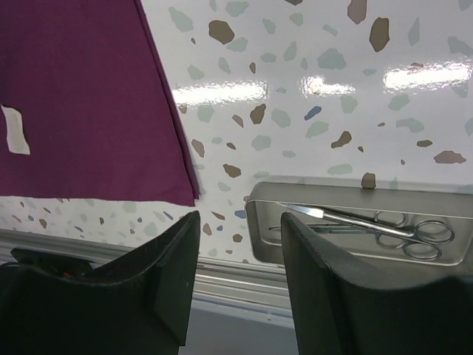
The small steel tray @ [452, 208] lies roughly 18.3 cm from the fingertips.
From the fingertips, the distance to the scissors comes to 20.3 cm.
